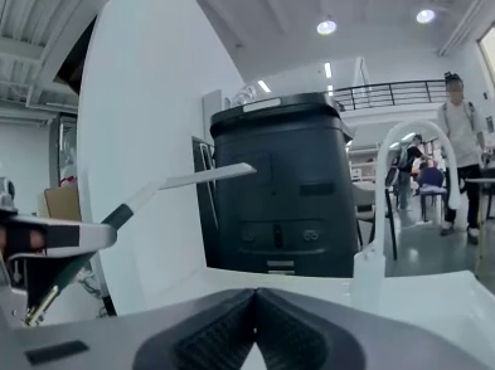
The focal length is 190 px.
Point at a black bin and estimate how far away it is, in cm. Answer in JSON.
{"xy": [286, 220], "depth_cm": 64.5}
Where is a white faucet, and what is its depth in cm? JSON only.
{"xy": [370, 262], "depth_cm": 28.6}
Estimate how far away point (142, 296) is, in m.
0.37
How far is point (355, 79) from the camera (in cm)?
477.9
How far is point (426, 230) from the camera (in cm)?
187.6
